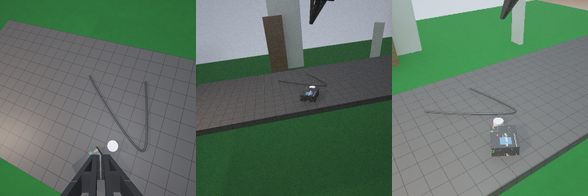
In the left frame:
sideways move needed to align with the cap, in mm? Just the number. Use signs: + is right. -> 38
Depth estimate for the cap, please. Give it in mm. Just the number. -> 364
